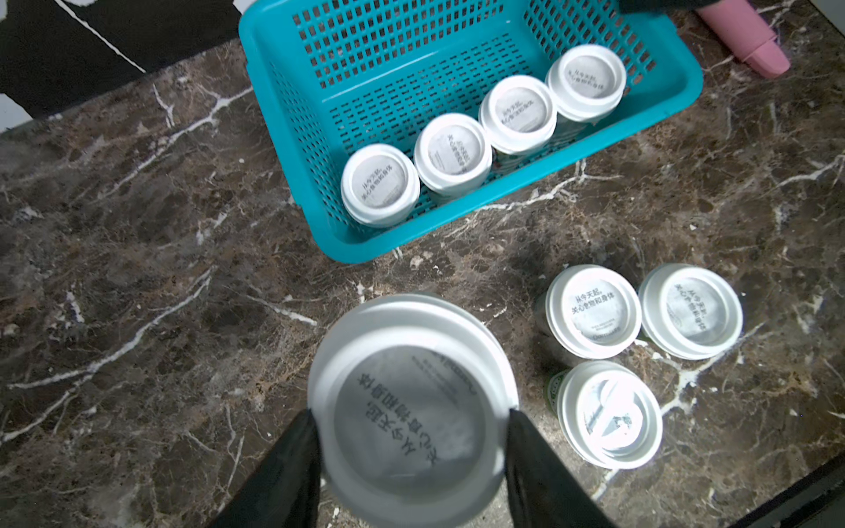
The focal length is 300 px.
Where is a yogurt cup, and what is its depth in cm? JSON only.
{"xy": [412, 386], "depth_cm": 9.1}
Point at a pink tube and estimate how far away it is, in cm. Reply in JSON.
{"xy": [732, 17], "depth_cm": 35.7}
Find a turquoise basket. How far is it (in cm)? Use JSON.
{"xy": [359, 68], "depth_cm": 36.1}
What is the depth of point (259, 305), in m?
0.322
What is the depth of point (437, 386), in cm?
9.0
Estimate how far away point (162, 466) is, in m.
0.289
